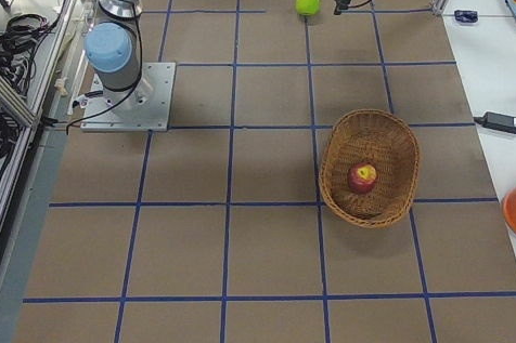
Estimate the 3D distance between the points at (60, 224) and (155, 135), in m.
0.342
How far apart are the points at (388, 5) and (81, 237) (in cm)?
124.2
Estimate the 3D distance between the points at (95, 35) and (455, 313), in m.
1.116
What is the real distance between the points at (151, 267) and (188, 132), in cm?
39.6
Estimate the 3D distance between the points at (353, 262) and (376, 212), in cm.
14.2
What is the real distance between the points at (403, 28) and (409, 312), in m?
0.923
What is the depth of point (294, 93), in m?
1.245
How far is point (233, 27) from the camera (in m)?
1.389
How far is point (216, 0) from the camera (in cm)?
145.3
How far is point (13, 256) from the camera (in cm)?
181.3
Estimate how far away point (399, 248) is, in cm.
100.3
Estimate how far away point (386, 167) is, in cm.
109.8
